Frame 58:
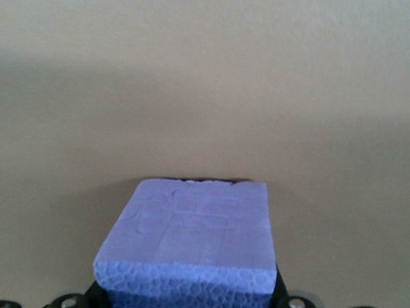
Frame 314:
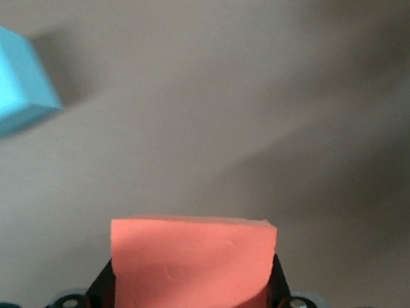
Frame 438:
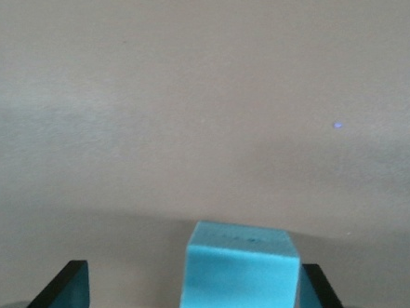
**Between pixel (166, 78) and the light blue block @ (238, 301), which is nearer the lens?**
I'd say the light blue block @ (238, 301).

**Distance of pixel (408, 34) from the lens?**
Somewhere near 23.1 cm.

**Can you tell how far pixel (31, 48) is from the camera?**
It's roughly 25.4 cm from the lens.

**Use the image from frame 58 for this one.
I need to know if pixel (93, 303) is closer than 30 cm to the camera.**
Yes.

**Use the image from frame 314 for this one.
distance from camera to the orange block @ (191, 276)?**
Looks like 13.0 cm.

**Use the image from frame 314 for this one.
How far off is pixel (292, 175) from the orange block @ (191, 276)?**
It's about 18.5 cm.

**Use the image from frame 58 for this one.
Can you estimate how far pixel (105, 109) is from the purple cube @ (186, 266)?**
I get 8.1 cm.

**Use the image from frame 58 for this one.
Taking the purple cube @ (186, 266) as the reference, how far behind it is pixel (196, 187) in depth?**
That's about 4.7 cm.

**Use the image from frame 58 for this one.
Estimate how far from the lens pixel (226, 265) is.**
Approximately 11.8 cm.

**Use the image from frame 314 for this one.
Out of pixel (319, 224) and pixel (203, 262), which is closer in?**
That's pixel (203, 262).

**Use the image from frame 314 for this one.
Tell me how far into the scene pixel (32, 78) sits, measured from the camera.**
Close to 26.6 cm.

